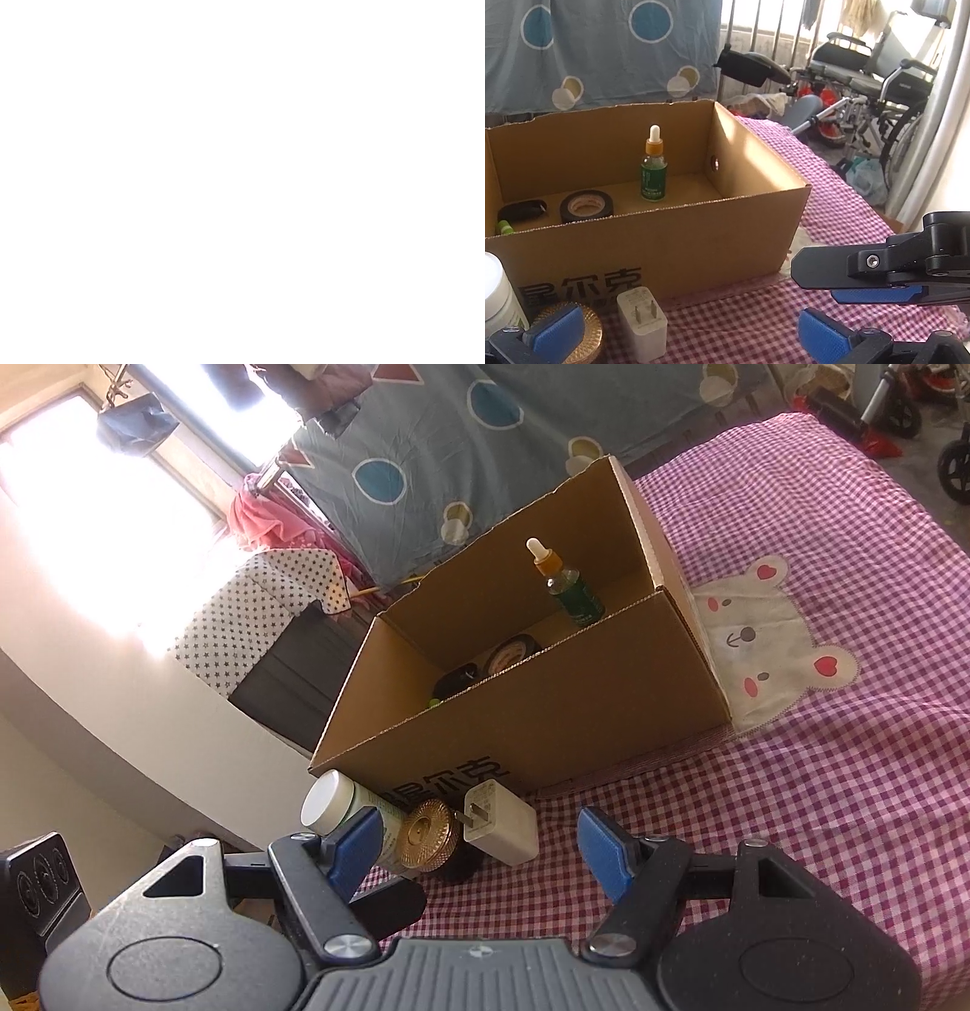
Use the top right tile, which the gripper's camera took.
Set the gripper width for the white charger plug near 643,322: how wide is it in cm? Digits only.
=> 3.1
Of the two, the white charger plug near 643,322 and the hanging sheet near 547,26, which one is farther back?
=> hanging sheet
Measure the straight-line distance from the black tape roll near 586,207 to the green dropper bottle near 653,164. (Unit: cm) Digits only.
=> 9.4
